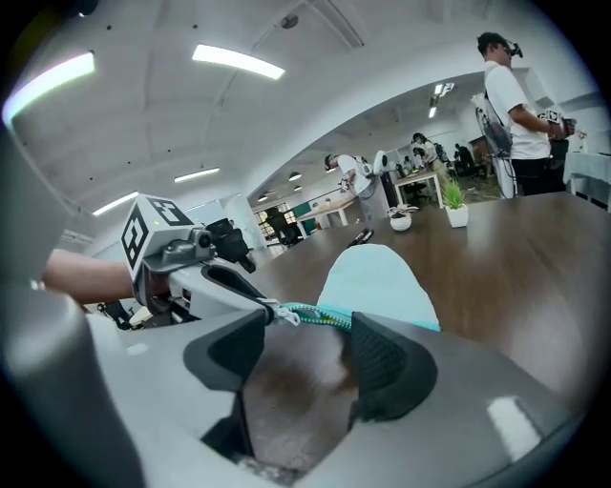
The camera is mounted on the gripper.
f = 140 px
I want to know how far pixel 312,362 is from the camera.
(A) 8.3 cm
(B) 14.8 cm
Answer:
(B) 14.8 cm
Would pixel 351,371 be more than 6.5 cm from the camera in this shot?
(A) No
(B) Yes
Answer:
(B) Yes
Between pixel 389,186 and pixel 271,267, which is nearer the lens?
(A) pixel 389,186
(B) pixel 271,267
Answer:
(B) pixel 271,267
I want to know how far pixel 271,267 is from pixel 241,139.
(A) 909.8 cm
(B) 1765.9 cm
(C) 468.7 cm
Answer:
(C) 468.7 cm
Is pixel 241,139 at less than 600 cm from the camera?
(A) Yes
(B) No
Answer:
(A) Yes
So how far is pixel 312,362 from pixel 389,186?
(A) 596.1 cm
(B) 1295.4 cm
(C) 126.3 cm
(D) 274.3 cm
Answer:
(D) 274.3 cm
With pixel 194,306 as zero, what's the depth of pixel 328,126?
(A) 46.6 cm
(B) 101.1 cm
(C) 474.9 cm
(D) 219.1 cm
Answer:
(D) 219.1 cm
